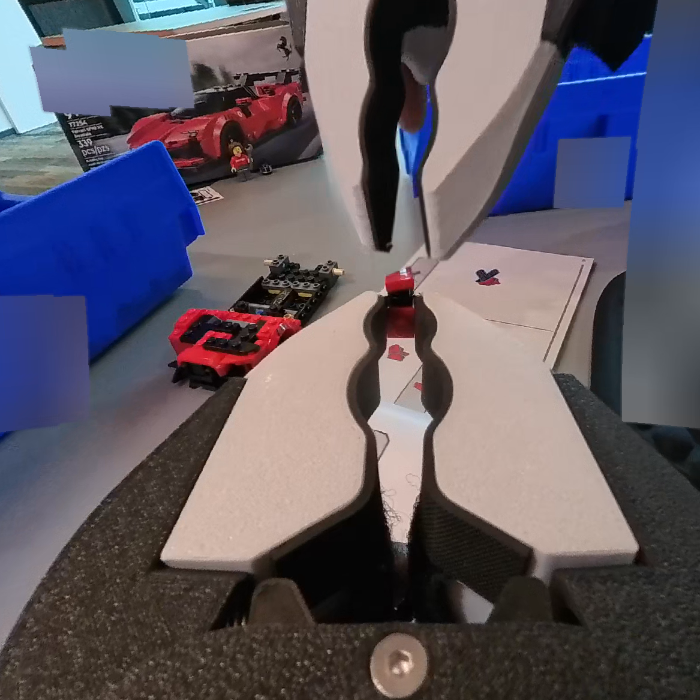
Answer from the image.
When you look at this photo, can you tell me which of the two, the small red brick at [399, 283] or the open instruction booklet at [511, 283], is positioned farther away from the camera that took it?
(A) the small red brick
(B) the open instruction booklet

B

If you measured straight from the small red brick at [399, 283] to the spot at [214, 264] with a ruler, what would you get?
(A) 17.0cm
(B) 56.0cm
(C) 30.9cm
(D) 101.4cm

C

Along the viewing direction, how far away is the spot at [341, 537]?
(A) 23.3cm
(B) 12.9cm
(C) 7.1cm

C

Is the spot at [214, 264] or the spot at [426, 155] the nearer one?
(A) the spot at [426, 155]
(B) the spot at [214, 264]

A

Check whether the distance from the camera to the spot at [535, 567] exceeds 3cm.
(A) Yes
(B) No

A

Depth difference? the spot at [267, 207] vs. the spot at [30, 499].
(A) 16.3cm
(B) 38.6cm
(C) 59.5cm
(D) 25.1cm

D

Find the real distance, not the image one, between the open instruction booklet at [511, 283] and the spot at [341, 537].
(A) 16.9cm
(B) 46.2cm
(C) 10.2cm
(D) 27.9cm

D

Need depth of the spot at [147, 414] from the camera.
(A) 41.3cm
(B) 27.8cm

B

